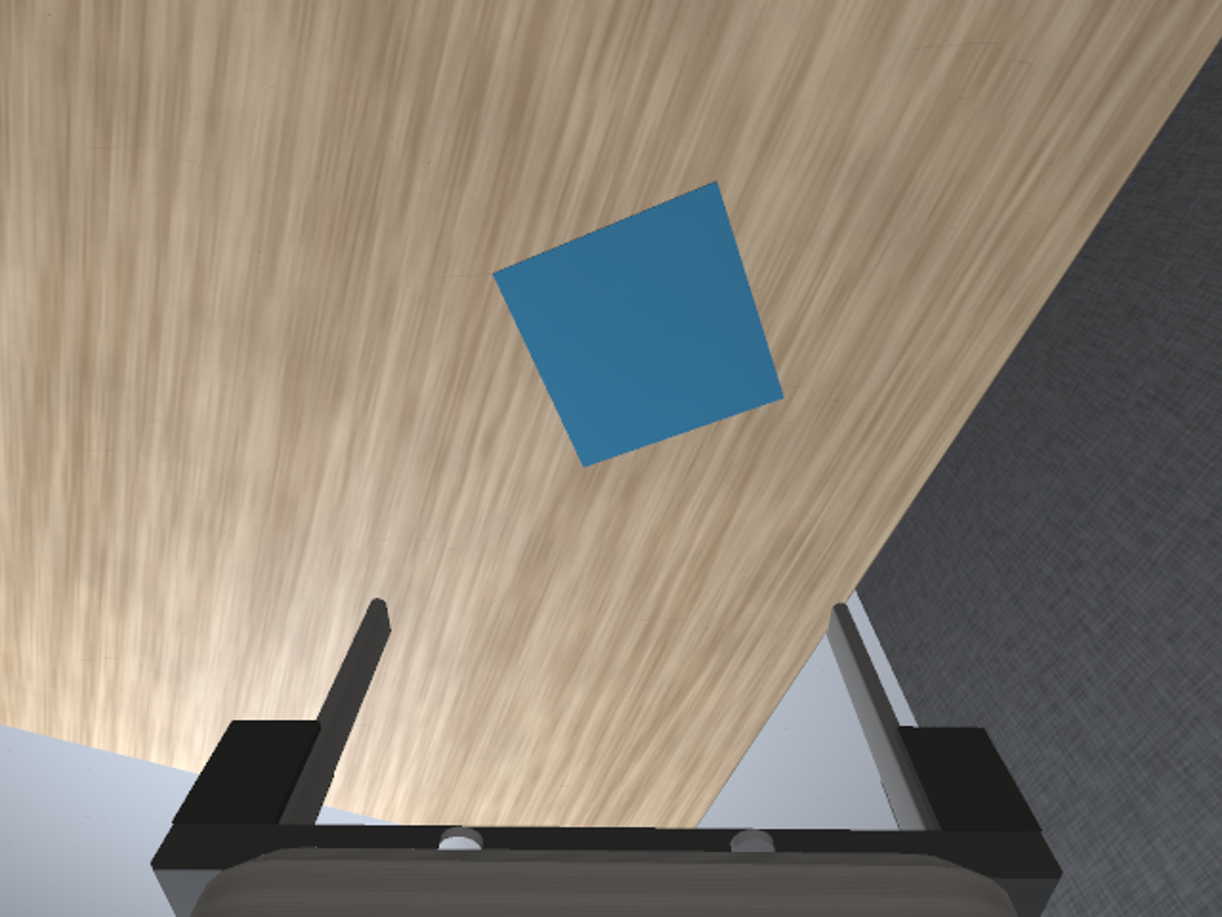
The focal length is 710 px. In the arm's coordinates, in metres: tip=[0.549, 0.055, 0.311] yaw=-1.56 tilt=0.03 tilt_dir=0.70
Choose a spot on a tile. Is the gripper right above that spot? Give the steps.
Tile: at (644, 327)
Going straight down, the gripper lands at: (619, 313)
Offset right in the image ~ 0.012 m
Offset up in the image ~ -0.007 m
Image right, in the arm's axes = (cos(yaw), sin(yaw)) = (cos(-1.56), sin(-1.56)) = (0.011, -1.000)
Image up, in the arm's axes = (-sin(yaw), cos(yaw)) = (1.000, 0.011)
Move = offset right * image right + offset up * image up = 0.012 * (0.011, -1.000) + (-0.007) * (1.000, 0.011) = (-0.007, -0.012) m
New position = tip + move = (0.549, 0.055) + (-0.007, -0.012) = (0.542, 0.043) m
Length of the move = sqrt((-0.007)**2 + (-0.012)**2) = 0.014 m
Lined up (within 0.02 m)? 0.014 < 0.02, so yes
